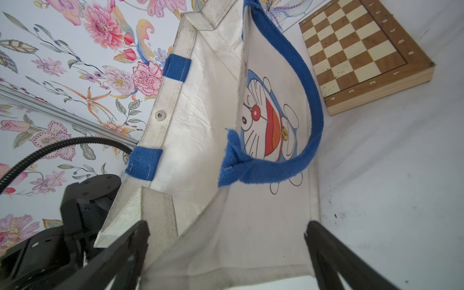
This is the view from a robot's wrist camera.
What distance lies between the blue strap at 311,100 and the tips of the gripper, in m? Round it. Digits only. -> 0.18
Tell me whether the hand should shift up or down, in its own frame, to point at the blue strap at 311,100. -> up
